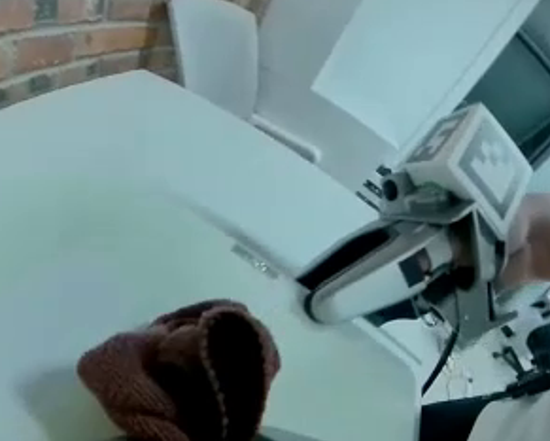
Depth-wise, point [220, 294] or point [295, 201]: which comes first? Answer: point [220, 294]
Point [343, 129] vs point [441, 112]: is the first one nearer the camera? Return a boolean. Answer: True
Tell me the distance between point [343, 129] and point [227, 48]. Give it in centimeters. Leave out the unit. Answer: 49.3
Point [227, 48] farther than point [163, 209] by in centimeters? Leave out the unit. Answer: 50.8
How far does point [220, 294] sit from point [441, 112] in centimeters? Leave out the unit. Answer: 235.4
From where this photo was taken, how far away is point [265, 173] in centimeters? Leave out the unit. Answer: 42.1
